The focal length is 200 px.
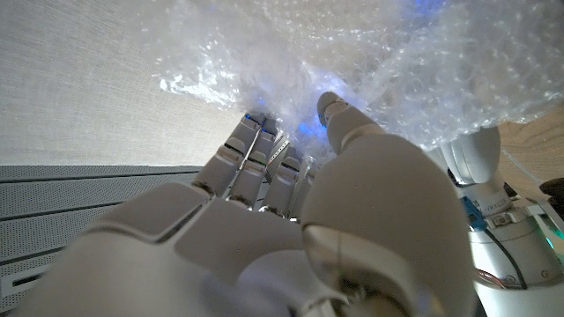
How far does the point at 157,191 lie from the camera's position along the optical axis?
2.72 inches

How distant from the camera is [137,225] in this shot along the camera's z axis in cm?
5.6

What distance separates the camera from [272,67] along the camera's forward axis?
125 mm

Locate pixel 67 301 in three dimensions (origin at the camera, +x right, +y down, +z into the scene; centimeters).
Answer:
(-4.7, 2.7, 4.2)

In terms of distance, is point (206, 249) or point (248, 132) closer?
point (206, 249)

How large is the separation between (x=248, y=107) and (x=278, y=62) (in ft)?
0.114

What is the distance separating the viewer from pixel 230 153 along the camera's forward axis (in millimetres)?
116

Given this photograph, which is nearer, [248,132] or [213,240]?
[213,240]

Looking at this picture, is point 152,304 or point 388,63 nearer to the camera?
point 152,304

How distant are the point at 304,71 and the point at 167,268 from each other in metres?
0.121

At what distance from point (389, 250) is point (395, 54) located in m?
0.141

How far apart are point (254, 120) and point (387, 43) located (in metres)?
0.105

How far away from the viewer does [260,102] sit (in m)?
0.136

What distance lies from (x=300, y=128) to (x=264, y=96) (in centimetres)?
3.2

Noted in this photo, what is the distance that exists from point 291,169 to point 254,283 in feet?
0.273

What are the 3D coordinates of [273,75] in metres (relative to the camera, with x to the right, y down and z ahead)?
(-0.008, -0.054, 0.127)

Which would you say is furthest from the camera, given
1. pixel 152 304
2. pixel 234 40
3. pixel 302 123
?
pixel 302 123

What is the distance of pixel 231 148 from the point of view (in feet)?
0.393

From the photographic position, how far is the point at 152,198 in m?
0.066

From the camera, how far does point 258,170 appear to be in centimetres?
12.3

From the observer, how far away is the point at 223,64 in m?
0.125

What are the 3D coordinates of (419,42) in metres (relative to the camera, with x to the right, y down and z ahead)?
(0.093, -0.078, 0.135)

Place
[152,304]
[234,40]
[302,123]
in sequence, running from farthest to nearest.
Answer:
1. [302,123]
2. [234,40]
3. [152,304]
